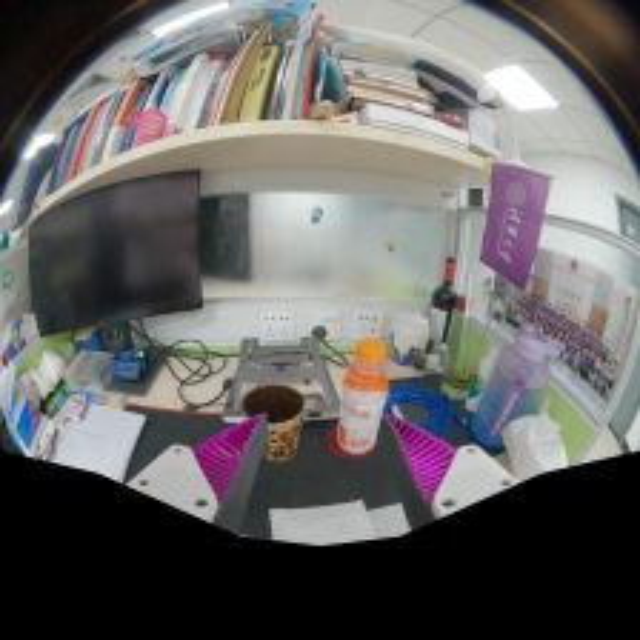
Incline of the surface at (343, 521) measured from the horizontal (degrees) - 1°
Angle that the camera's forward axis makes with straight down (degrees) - 66°
